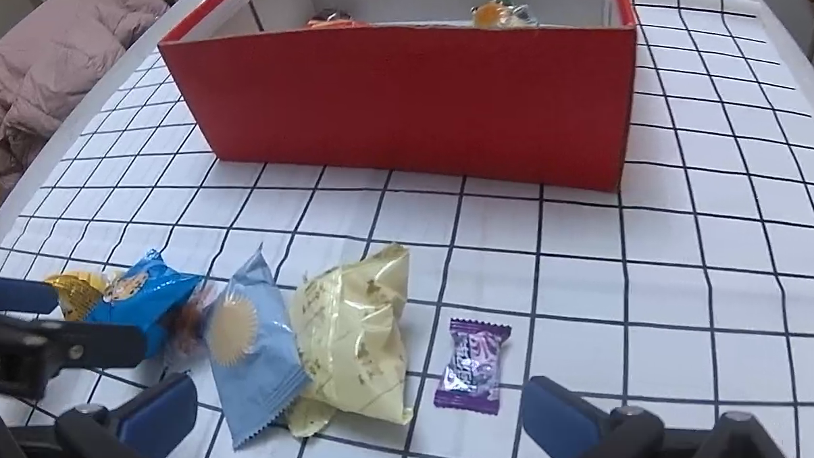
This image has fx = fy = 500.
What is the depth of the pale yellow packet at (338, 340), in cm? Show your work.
Real size ≈ 4.7 cm
Opposite edges: (297, 341), (402, 339)
Size in pixels = √((402 − 297)² + (341 − 339)²) = 105 px
Distance from the camera = focal length × real size ÷ size in pixels = 500 × 4.7 ÷ 105 = 22.4 cm
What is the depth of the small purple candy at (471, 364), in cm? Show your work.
Real size ≈ 4.0 cm
Opposite edges: (465, 408), (478, 322)
Size in pixels = √((478 − 465)² + (408 − 322)²) = 87 px
Distance from the camera = focal length × real size ÷ size in pixels = 500 × 4.0 ÷ 87 = 23.0 cm
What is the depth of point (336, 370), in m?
0.204
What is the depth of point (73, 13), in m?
0.935
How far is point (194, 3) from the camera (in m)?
0.626
